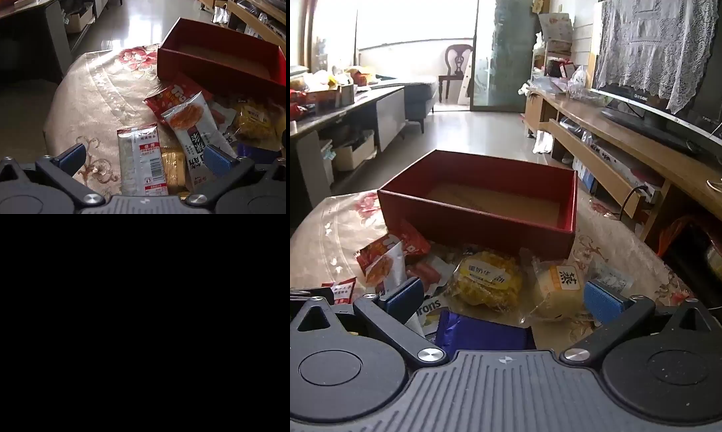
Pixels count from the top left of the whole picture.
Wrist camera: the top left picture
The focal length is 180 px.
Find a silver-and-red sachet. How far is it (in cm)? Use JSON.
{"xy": [140, 157], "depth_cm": 23.4}
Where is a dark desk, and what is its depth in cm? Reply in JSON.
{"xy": [30, 6], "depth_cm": 41.3}
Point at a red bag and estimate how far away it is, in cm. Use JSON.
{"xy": [167, 98], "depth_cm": 29.5}
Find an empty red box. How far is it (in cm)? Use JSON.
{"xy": [220, 66], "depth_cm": 27.6}
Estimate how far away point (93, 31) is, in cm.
116.7
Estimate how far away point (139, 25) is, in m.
1.26
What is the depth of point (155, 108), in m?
0.29
